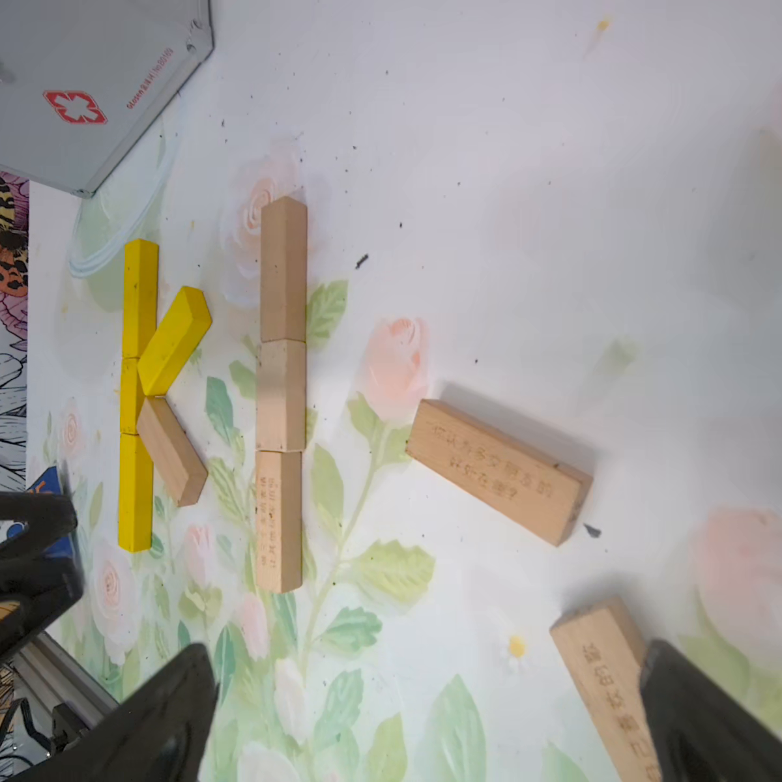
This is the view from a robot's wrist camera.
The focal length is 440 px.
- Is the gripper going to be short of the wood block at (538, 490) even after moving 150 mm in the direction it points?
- No.
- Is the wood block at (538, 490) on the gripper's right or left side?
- Right.
